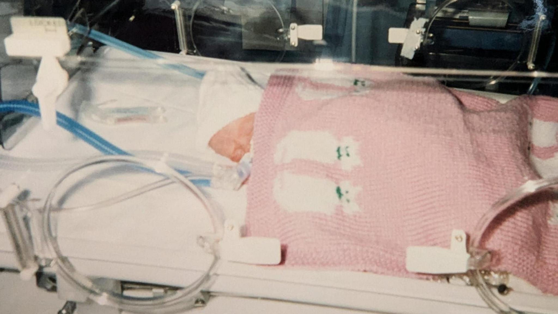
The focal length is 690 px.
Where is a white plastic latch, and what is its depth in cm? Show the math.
Location: (46, 48)
Edges: (34, 17), (55, 124)
Span in the image = √((55 - 34)² + (124 - 17)²) = 109 px
Physical span ≈ 11.5 cm
Depth = focal length × physical span / span in the image = 690 × 11.5 / 109 = 72.8 cm
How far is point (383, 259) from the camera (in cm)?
71.6
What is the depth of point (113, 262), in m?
0.723
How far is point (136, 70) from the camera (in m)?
1.002
